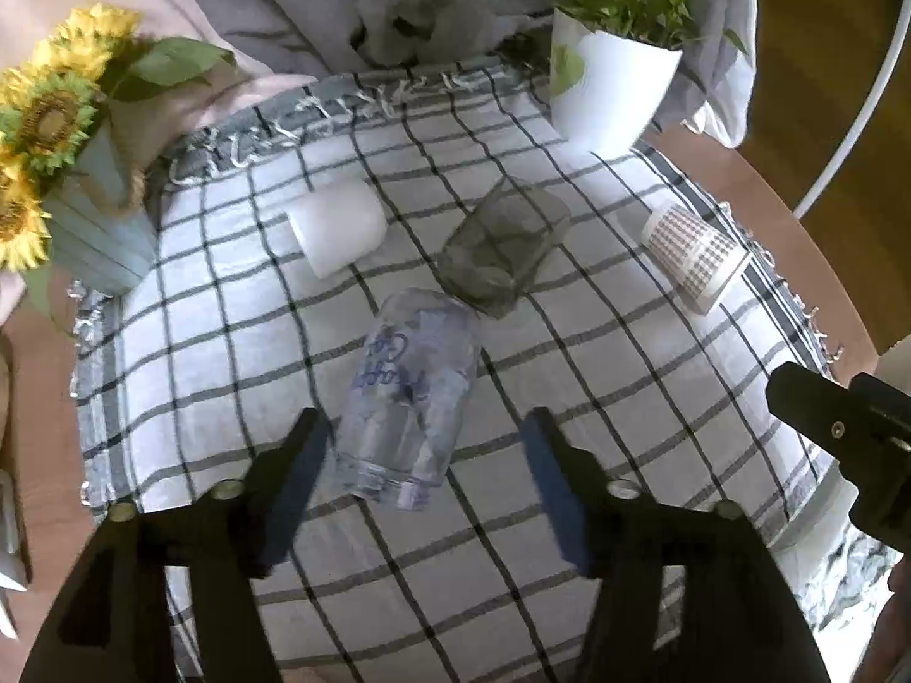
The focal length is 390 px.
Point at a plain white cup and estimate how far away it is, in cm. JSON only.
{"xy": [338, 227], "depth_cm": 27.3}
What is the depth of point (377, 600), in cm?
19.8
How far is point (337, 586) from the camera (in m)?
0.20
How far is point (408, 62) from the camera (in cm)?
40.9
